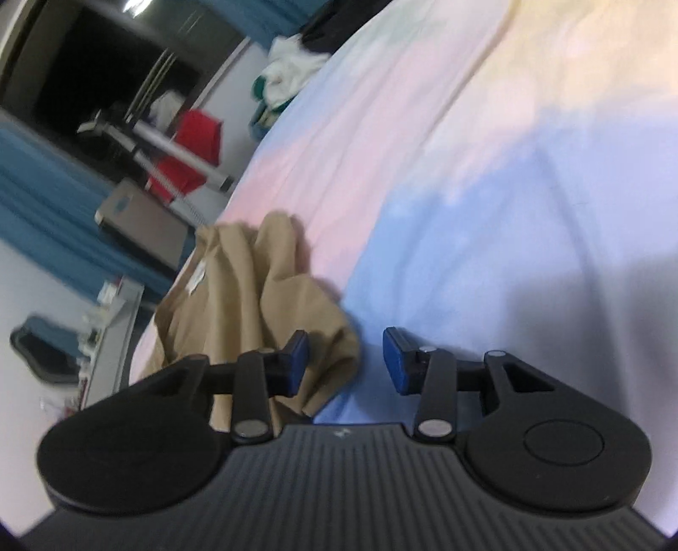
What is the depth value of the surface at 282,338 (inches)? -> About 7.0 inches.
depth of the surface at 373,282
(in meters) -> About 0.166 meters.
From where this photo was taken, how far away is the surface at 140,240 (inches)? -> About 35.9 inches.
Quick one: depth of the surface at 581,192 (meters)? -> About 0.102 meters.
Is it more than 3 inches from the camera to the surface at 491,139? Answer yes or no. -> Yes.
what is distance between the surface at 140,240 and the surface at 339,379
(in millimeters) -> About 1045 millimeters.
